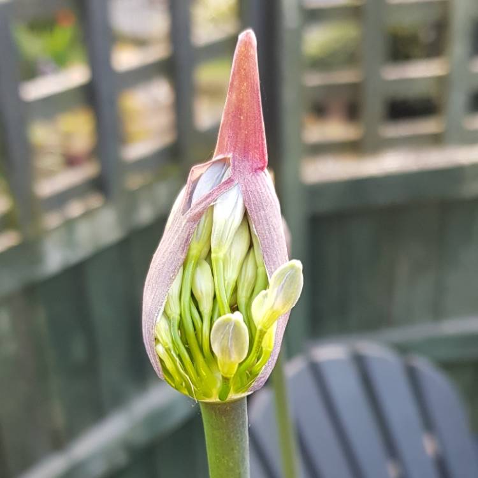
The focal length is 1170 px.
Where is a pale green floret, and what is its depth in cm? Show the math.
Position in the image: (236, 256)
Edge pixels: (227, 296), (246, 219)
Size in pixels = √((246 - 227)² + (296 - 219)²) = 79 px
Real size ≈ 1.6 cm
Distance = focal length · real size / size in pixels = 1170 · 1.6 / 79 = 23.7 cm
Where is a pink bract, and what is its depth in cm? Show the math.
Position in the image: (252, 190)
Edge pixels: (160, 376), (252, 32)
Size in pixels = √((252 - 160)² + (376 - 32)²) = 356 px
Real size ≈ 7.2 cm
Distance = focal length · real size / size in pixels = 1170 · 7.2 / 356 = 23.7 cm
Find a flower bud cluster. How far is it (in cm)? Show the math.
Position in the image: (222, 302)
Edge pixels: (209, 399), (226, 162)
Size in pixels = √((226 - 209)² + (399 - 162)²) = 238 px
Real size ≈ 4.8 cm
Distance = focal length · real size / size in pixels = 1170 · 4.8 / 238 = 23.6 cm
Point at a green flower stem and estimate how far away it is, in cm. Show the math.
Position in the image: (188, 320)
Edge pixels: (187, 257), (211, 386)
Size in pixels = √((211 - 187)² + (386 - 257)²) = 131 px
Real size ≈ 2.6 cm
Distance = focal length · real size / size in pixels = 1170 · 2.6 / 131 = 23.2 cm
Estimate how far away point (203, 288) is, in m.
0.233
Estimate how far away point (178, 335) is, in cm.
23.5
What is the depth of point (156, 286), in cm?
23.6
